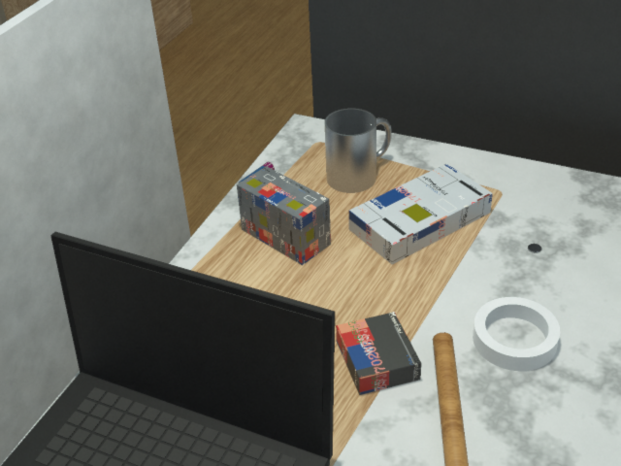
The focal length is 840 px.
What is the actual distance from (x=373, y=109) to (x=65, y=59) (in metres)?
0.546

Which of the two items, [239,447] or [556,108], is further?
[556,108]

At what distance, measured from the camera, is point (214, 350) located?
35.05 inches

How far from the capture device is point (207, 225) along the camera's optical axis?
1245mm

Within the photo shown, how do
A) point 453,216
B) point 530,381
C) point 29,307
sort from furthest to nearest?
point 29,307 → point 453,216 → point 530,381

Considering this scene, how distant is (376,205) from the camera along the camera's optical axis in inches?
47.46

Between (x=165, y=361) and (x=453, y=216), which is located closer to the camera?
(x=165, y=361)

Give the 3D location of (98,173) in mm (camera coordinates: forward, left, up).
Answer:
(1446, 363, 102)

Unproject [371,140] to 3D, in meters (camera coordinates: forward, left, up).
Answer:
(1.247, -0.090, 0.137)

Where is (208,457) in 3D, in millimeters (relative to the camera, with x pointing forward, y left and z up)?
(912, 111, -243)

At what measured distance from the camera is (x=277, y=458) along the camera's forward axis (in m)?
0.908

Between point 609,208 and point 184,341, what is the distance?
0.681 metres

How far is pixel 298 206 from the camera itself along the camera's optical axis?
1136 mm

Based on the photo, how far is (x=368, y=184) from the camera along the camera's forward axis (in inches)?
50.92

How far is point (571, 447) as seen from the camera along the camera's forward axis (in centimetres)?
91.9

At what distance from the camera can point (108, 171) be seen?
1471mm

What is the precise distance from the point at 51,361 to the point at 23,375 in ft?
0.231

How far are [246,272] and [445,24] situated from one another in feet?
1.785

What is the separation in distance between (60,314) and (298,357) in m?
0.725

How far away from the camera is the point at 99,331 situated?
0.958 m

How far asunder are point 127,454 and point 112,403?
0.256 feet

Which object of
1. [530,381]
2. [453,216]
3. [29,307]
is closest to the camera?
[530,381]

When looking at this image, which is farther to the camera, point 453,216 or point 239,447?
point 453,216
